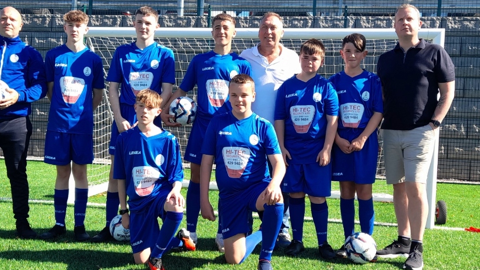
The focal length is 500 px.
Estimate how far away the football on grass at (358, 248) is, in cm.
388.7
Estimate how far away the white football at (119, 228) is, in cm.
435.5
